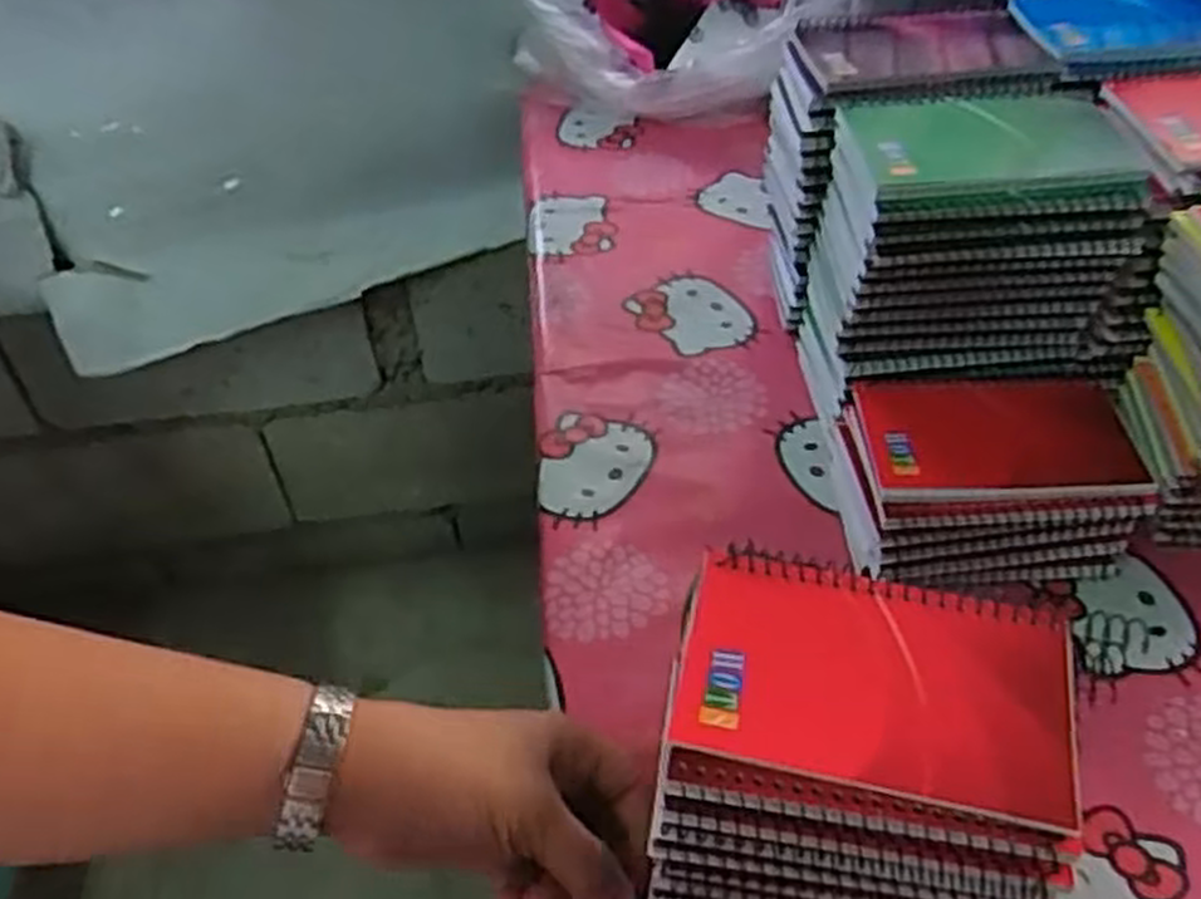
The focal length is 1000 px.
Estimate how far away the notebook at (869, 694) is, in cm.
34.7
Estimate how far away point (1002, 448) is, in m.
0.50
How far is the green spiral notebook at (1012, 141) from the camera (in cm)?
50.2
